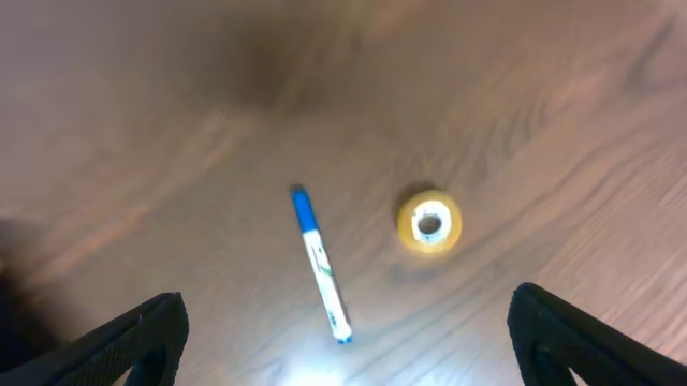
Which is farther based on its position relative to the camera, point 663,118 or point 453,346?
point 663,118

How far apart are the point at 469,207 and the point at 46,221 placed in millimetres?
390

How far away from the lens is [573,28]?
0.356 metres

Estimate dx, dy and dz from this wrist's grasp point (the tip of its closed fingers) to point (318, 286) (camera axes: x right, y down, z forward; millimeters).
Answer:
(-20, 52, 222)

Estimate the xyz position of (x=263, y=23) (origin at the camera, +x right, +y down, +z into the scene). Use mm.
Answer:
(-76, -167, 343)

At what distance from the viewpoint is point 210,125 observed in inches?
12.97

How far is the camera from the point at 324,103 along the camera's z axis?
336 millimetres

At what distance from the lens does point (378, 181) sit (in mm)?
330

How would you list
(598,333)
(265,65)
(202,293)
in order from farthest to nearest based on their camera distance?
1. (265,65)
2. (202,293)
3. (598,333)

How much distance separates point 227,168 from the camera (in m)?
0.325

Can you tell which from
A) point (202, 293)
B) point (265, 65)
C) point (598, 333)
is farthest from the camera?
point (265, 65)

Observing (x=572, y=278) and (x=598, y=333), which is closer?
(x=598, y=333)

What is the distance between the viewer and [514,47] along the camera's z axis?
35.1 centimetres

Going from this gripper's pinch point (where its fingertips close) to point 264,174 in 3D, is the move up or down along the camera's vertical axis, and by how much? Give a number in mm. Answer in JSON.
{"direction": "up", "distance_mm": 51}

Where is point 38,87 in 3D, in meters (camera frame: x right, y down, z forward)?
(-0.286, -0.099, 0.327)

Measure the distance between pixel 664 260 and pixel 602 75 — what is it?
0.190m

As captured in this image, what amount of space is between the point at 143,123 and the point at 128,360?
31.2 centimetres

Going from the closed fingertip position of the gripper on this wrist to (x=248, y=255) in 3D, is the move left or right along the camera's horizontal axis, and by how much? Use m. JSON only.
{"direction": "left", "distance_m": 0.083}

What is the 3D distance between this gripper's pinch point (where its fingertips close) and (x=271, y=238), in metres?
0.234

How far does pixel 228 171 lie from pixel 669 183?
430 millimetres

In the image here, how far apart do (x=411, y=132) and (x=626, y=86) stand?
22.8cm

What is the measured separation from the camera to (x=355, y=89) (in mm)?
339

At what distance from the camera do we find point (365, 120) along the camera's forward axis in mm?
336

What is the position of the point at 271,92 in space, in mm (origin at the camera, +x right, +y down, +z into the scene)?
(-67, -95, 335)

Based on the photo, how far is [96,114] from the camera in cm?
32.6

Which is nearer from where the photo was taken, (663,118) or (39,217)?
(39,217)

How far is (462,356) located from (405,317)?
62 mm
